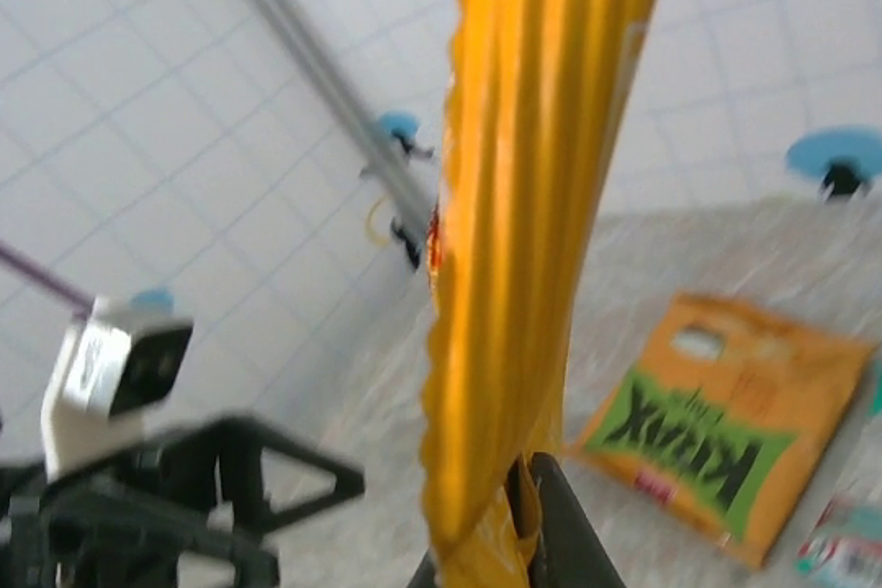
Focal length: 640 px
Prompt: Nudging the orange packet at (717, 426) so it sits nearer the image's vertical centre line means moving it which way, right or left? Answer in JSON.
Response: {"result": "left"}

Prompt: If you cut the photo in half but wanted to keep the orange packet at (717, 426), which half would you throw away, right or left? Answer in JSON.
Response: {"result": "left"}

